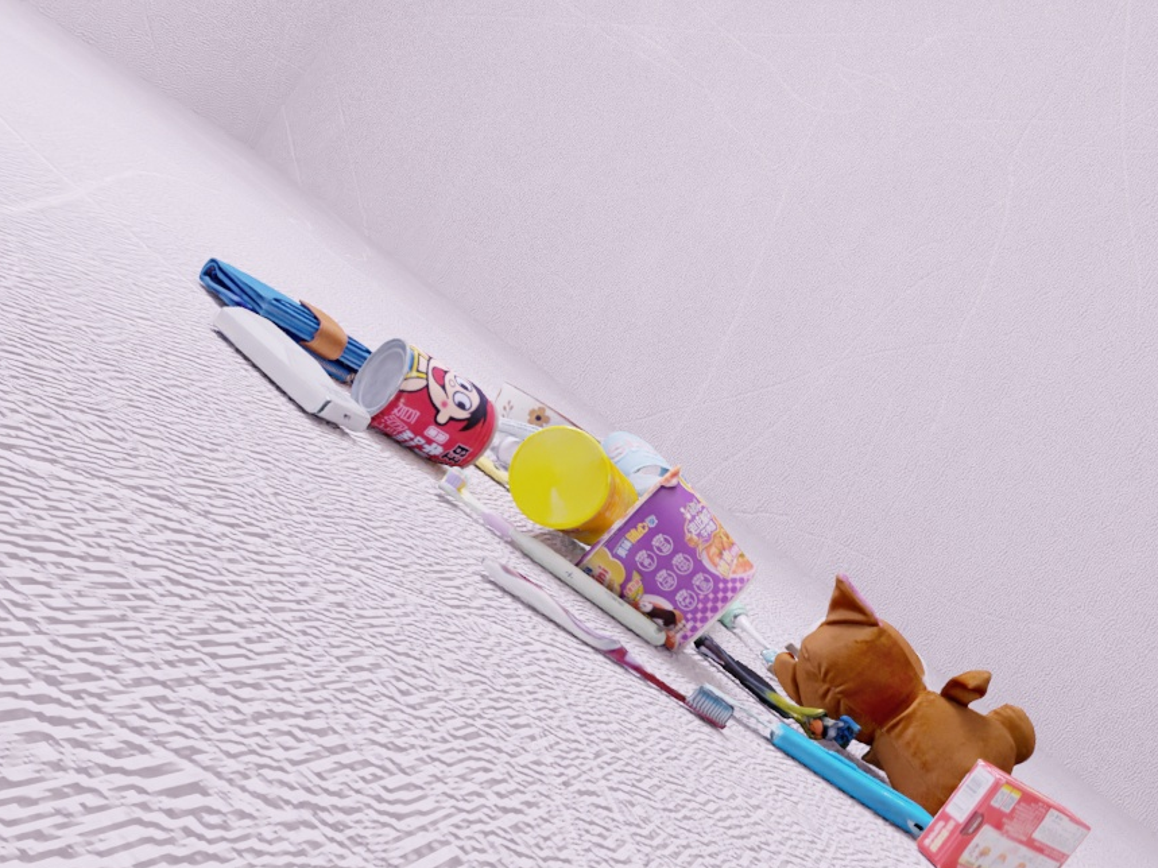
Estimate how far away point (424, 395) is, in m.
0.88
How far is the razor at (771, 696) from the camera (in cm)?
93.7
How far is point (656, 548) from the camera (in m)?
0.84
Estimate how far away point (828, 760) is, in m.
0.83
